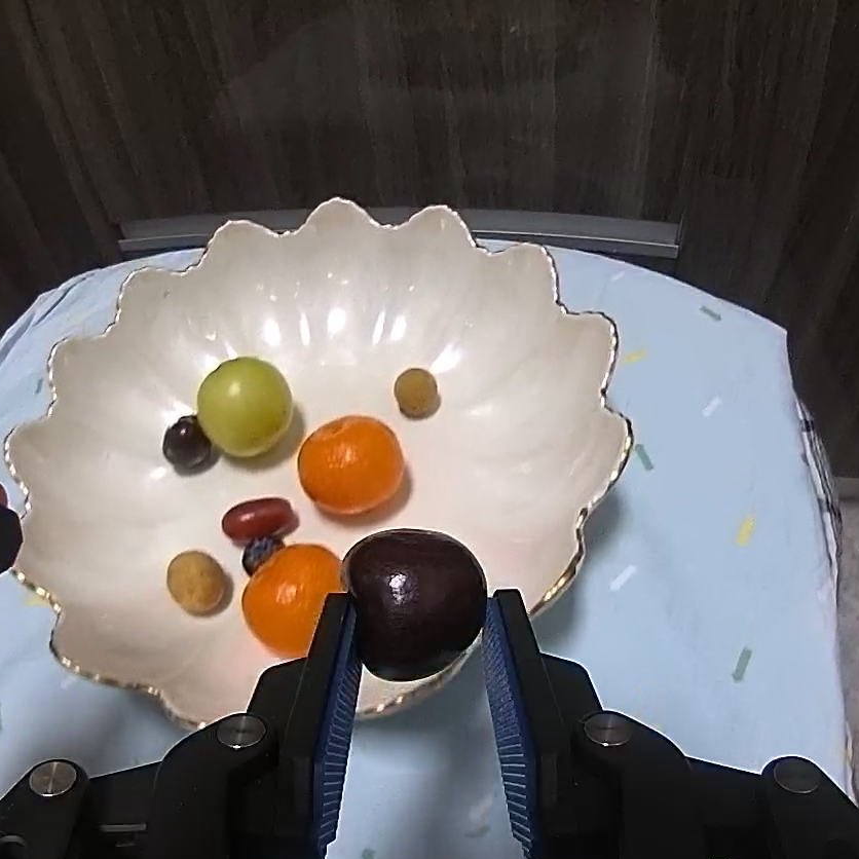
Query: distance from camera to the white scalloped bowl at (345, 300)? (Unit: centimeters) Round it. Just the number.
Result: 36
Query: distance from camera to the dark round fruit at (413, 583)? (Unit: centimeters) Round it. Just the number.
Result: 11
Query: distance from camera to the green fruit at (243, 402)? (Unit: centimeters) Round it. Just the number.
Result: 29
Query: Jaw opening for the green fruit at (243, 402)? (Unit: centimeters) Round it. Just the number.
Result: 5
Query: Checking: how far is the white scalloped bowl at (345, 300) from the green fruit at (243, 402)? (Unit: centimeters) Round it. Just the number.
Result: 10
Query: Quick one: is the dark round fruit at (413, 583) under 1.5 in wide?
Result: yes
